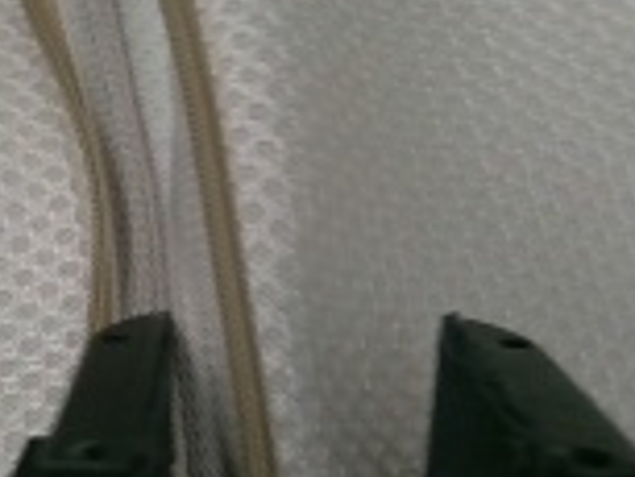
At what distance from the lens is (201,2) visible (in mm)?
108

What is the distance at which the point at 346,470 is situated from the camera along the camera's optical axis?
0.095 meters

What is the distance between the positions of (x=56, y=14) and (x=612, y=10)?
0.088m

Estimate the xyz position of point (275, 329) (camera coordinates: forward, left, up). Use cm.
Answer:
(9.5, 0.5, -1.0)

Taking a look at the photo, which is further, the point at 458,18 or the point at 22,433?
the point at 458,18

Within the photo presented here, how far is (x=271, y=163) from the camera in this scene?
0.333 ft

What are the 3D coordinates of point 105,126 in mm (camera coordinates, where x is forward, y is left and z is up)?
(114, 27, 14)

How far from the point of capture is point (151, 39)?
0.375 feet

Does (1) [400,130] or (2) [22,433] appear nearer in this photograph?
(2) [22,433]

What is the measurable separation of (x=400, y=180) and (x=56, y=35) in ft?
0.164

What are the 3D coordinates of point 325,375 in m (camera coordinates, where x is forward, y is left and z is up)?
(0.097, -0.001, -0.015)

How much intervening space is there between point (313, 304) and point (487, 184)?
0.116 ft

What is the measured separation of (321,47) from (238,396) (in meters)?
0.048

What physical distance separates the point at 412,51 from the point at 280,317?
49 millimetres

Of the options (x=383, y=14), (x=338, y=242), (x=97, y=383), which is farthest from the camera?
(x=383, y=14)

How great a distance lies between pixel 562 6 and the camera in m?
0.152

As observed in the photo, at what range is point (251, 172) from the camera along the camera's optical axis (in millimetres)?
100

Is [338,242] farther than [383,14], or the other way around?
[383,14]

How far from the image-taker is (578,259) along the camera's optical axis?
12.8 centimetres

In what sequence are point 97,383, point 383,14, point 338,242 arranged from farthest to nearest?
point 383,14, point 338,242, point 97,383

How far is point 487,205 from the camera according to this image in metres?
0.121

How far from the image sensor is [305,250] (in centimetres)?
10.0

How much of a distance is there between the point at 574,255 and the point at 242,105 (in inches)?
2.14
